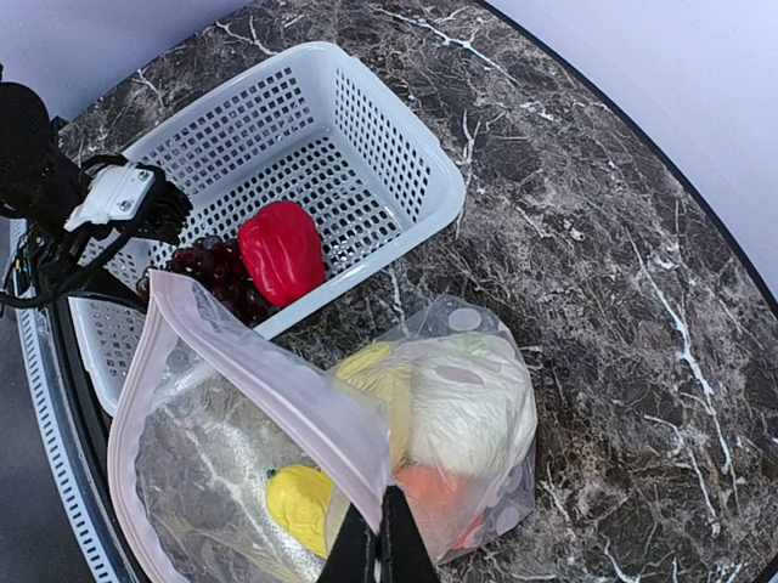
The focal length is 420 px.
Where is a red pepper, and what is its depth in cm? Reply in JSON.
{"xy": [280, 242], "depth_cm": 34.7}
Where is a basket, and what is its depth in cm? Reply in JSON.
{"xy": [306, 128], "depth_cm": 44.9}
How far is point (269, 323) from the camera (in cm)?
28.7
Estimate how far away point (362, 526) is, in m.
0.075
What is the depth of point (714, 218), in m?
0.388
